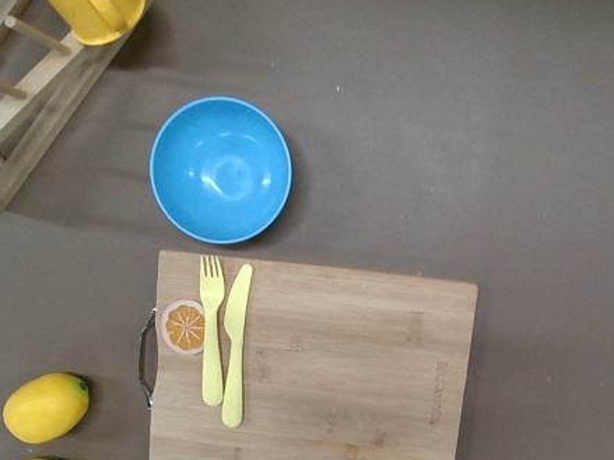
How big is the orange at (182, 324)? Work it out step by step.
Real size ≈ 5.6 cm
Endpoints: (182, 299), (182, 353)
Apparent size = 353 - 299 = 54 px
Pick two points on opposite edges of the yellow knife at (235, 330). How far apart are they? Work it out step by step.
Real size ≈ 16.4 cm
Endpoints: (229, 425), (240, 270)
Apparent size = √((240 - 229)² + (425 - 270)²) = 155 px
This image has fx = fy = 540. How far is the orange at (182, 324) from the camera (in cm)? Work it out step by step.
Distance from the camera = focal length × real size / apparent size = 540 × 5.6 / 54 = 56.0 cm
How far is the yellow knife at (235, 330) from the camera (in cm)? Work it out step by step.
Distance from the camera = focal length × real size / apparent size = 540 × 16.4 / 155 = 57.1 cm
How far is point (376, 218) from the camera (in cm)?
55.5
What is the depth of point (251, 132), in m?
0.524
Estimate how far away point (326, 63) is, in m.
0.537
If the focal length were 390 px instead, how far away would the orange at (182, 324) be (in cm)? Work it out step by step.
Distance from the camera = focal length × real size / apparent size = 390 × 5.6 / 54 = 40.4 cm
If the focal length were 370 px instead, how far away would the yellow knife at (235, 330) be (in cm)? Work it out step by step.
Distance from the camera = focal length × real size / apparent size = 370 × 16.4 / 155 = 39.1 cm
